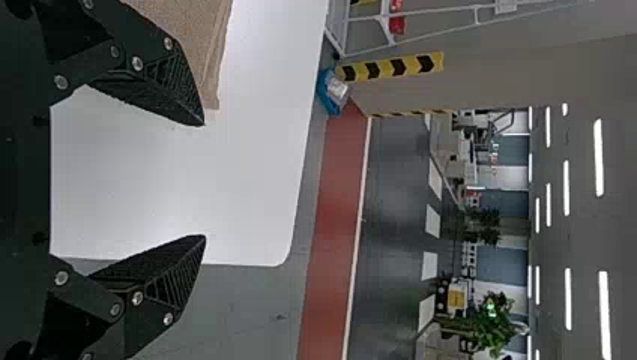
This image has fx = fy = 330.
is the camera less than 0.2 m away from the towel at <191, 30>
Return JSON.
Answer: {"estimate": false}
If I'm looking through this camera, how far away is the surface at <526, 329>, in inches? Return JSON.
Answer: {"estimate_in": 407.7}
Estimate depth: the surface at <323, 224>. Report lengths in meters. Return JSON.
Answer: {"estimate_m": 2.492}
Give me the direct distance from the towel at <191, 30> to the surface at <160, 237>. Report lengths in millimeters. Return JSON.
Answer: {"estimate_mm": 215}
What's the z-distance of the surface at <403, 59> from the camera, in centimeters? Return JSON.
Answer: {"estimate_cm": 229.4}
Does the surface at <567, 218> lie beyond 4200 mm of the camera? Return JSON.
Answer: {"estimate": true}
